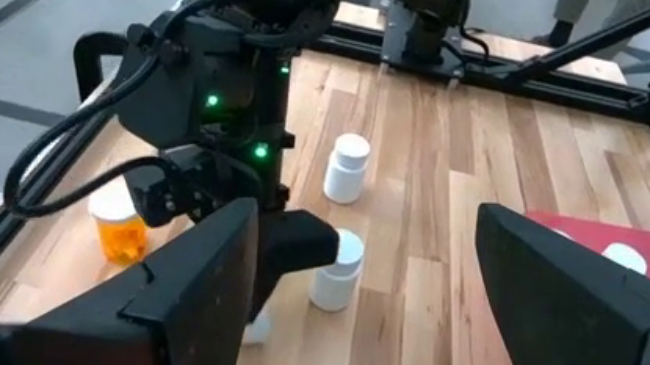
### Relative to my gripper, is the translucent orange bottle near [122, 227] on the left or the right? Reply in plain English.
The translucent orange bottle near [122, 227] is positioned to the gripper's left.

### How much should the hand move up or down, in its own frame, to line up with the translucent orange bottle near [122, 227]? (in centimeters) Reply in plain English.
In the end effector's frame, the vertical correction needed to align with the translucent orange bottle near [122, 227] is 15.7cm down.

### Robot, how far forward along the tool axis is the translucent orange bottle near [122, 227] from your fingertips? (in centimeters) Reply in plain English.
In the gripper's forward direction, the gap from the tips to the translucent orange bottle near [122, 227] measures 27.6cm.

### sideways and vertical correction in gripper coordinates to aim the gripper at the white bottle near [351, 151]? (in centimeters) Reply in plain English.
The alignment correction needed for the white bottle near [351, 151] in gripper coordinates is 1.1cm right and 13.0cm down.

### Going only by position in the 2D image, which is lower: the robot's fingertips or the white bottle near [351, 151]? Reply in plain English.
The robot's fingertips are lower in the 2D image.

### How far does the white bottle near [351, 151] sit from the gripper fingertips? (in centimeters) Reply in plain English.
The distance from the fingertips to the white bottle near [351, 151] is 40.6cm.

